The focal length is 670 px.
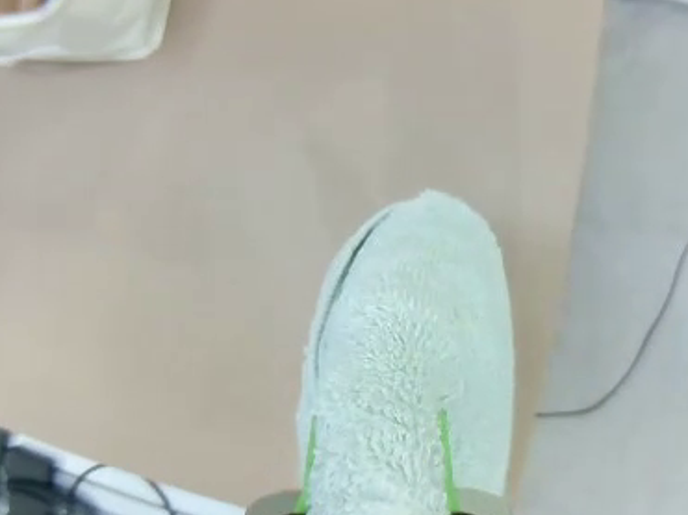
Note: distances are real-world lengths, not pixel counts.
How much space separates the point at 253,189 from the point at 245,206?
14 mm

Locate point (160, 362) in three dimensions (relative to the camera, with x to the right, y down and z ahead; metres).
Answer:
(-0.144, 0.081, 0.510)

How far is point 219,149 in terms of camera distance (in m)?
0.497

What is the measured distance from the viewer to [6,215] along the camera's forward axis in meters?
0.539

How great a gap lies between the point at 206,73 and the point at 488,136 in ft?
0.713

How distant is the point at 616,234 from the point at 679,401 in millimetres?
378

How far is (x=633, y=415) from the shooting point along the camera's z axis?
1286 mm

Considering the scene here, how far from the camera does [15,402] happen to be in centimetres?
54.1

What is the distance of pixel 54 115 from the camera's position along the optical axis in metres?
0.527

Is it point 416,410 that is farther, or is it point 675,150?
point 675,150

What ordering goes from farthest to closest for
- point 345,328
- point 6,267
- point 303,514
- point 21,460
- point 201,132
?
1. point 21,460
2. point 6,267
3. point 201,132
4. point 345,328
5. point 303,514

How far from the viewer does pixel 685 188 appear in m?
1.259

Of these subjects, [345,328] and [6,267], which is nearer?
[345,328]

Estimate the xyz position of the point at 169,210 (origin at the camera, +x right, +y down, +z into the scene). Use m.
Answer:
(-0.134, -0.037, 0.506)

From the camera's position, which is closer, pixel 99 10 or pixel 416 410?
pixel 416 410

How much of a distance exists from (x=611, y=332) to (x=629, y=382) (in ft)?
0.373

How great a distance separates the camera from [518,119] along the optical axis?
45.4cm

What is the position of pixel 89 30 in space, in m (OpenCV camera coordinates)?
(-0.179, -0.160, 0.434)

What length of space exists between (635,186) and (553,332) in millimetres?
962

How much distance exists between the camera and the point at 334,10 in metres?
0.478

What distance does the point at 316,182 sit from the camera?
48.3 cm

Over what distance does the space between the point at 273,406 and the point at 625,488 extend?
1096 millimetres

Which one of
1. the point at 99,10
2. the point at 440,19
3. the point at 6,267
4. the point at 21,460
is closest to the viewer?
the point at 99,10
